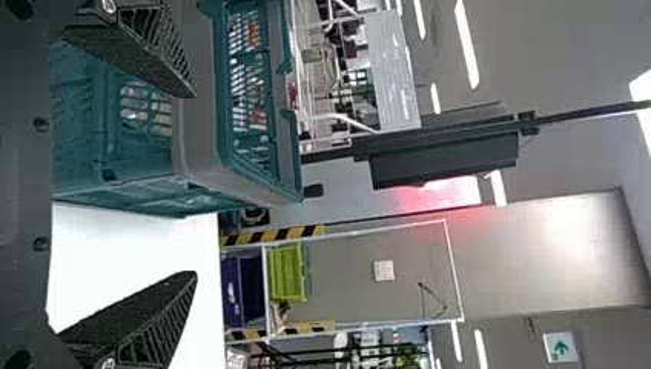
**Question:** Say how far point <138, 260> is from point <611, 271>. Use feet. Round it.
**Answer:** 8 feet or so.

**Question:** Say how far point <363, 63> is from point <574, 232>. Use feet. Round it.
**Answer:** 28 feet or so.

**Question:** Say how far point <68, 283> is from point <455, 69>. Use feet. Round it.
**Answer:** 19 feet or so.

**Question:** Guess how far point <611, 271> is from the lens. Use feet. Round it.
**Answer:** The camera is 7 feet from point <611, 271>.

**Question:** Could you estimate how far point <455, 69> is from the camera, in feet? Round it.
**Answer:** I'd say 17 feet.

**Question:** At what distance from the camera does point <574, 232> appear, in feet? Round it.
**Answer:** Maybe 7 feet.

